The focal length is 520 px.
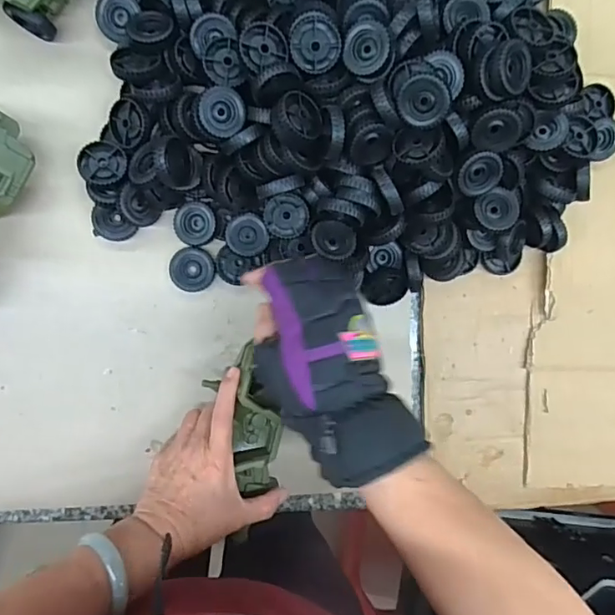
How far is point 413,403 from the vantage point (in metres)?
0.563

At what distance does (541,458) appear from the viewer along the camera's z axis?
57.7 cm

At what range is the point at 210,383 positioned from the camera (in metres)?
0.481

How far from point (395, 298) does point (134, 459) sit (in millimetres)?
315

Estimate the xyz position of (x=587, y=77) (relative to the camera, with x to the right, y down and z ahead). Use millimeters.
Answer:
(306, -251, 568)

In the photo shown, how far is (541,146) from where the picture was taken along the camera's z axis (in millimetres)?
491

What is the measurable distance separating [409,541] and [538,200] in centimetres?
36.6

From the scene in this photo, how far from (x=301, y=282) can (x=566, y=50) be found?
13.21 inches

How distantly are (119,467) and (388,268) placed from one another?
0.344 meters

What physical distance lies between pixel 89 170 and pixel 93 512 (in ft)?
1.106

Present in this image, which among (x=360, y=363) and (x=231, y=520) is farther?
(x=231, y=520)

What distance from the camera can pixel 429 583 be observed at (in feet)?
1.101

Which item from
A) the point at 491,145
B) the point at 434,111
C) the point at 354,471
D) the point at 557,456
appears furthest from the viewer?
the point at 557,456

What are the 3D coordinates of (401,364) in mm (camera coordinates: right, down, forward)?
(101, 61, 558)

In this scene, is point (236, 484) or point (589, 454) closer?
point (236, 484)

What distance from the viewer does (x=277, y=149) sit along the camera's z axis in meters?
0.470

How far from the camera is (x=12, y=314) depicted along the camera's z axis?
0.510 metres

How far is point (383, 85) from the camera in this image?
0.442m

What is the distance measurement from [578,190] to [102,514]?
585 millimetres

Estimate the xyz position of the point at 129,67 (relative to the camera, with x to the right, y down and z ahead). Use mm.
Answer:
(-163, -219, 475)

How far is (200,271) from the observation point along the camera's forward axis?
52.4cm

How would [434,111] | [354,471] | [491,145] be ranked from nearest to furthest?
[354,471], [434,111], [491,145]
